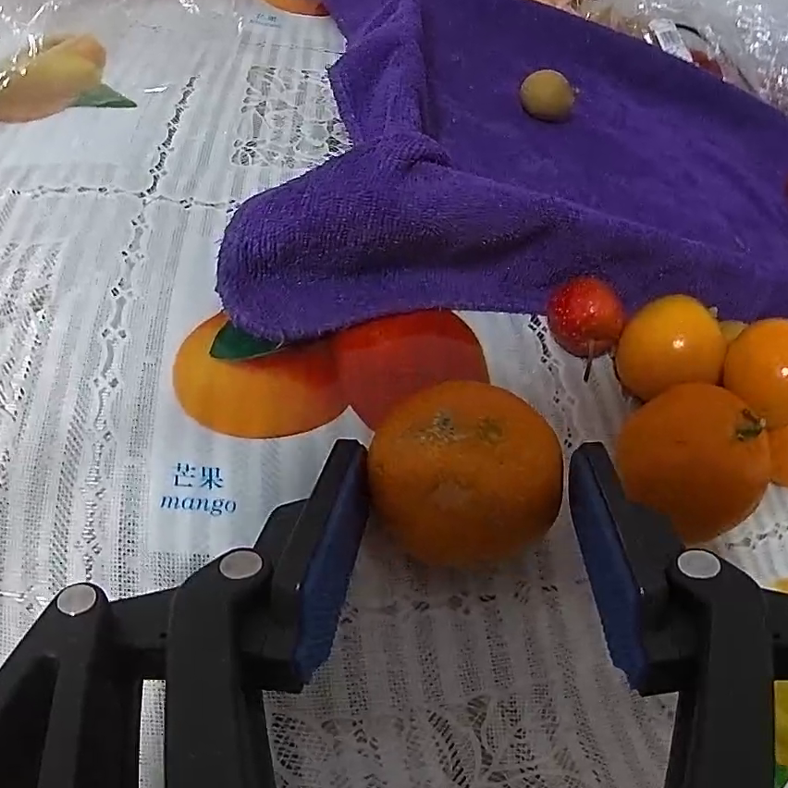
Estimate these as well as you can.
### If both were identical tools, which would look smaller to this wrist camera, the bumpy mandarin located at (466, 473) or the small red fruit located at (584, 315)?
The small red fruit.

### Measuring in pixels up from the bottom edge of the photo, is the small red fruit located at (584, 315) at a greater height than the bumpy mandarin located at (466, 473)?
Yes.

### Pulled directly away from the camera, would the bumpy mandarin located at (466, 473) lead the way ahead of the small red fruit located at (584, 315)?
No.

